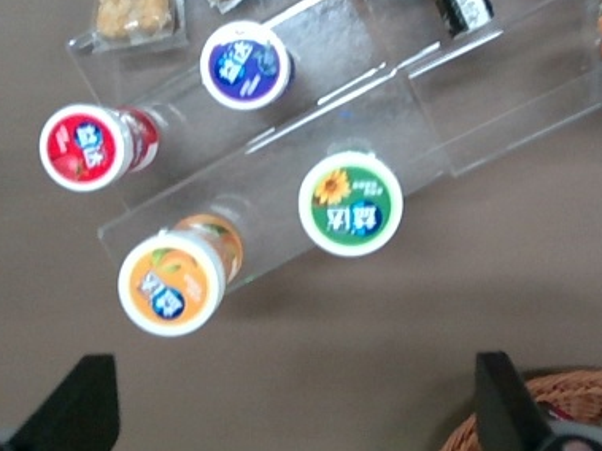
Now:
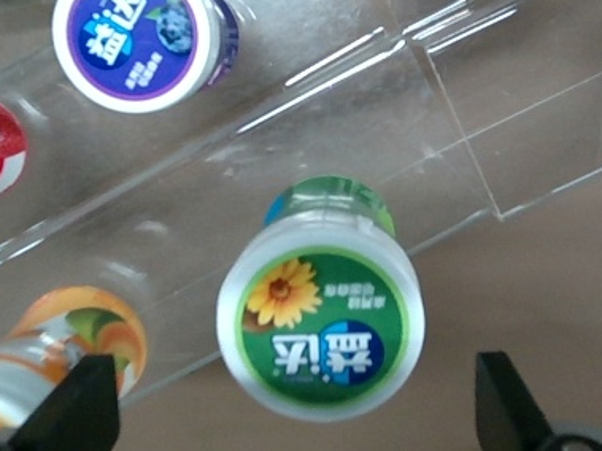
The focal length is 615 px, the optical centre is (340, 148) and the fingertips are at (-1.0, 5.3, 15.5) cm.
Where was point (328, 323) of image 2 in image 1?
[354, 202]
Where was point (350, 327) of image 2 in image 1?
[365, 204]
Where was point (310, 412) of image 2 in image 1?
[345, 249]
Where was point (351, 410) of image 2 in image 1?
[366, 248]
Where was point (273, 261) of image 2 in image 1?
[326, 172]
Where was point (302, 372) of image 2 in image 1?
[341, 228]
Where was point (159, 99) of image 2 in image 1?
[258, 101]
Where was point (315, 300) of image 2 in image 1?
[348, 190]
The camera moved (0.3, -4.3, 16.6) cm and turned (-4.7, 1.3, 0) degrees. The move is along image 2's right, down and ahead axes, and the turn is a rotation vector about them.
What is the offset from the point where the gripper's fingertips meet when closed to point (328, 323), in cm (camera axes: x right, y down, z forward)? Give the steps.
Same point in image 1: (354, 202)
Lens distortion: small
With the camera's turn undone = (354, 202) rotated by (4.7, -1.3, 0) degrees = (340, 151)
Disparity in y = 151 − 323 = -172 px
Pixels from centre = 151 − 148 = 3 px
Depth = (focal length × move down − pixels from centre × move ahead) ÷ disparity = (615 × (-4.3) − 3 × 16.6) ÷ (-172) = (-2644.5 − 49.8) ÷ (-172) = -2694.3 ÷ (-172) = 15.7 cm
Right of the camera = (x − centre x) × depth ÷ focal length = (328 − 340) × 15.7 ÷ 615 = -0.3 cm
Down from the camera = (y − centre y) × depth ÷ focal length = (323 − 148) × 15.7 ÷ 615 = 4.5 cm
Offset = (right, down, depth) − fingertips = (-0.3, 4.5, 15.7) − (-1.0, 5.3, 15.5) = (0.7, -0.8, 0.2) cm
Between the fingers? yes
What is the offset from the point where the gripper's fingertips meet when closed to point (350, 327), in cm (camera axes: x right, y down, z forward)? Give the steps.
Same point in image 1: (365, 204)
Lens distortion: small
With the camera's turn undone = (365, 204) rotated by (4.7, -1.3, 0) degrees = (351, 153)
Disparity in y = 153 − 327 = -174 px
Pixels from centre = 153 − 148 = 5 px
Depth = (focal length × move down − pixels from centre × move ahead) ÷ disparity = (615 × (-4.3) − 5 × 16.6) ÷ (-174) = (-2644.5 − 83) ÷ (-174) = -2727.5 ÷ (-174) = 15.7 cm
Right of the camera = (x − centre x) × depth ÷ focal length = (350 − 340) × 15.7 ÷ 615 = 0.3 cm
Down from the camera = (y − centre y) × depth ÷ focal length = (327 − 148) × 15.7 ÷ 615 = 4.6 cm
Offset = (right, down, depth) − fingertips = (0.3, 4.6, 15.7) − (-1.0, 5.3, 15.5) = (1.3, -0.7, 0.2) cm
Between the fingers? yes
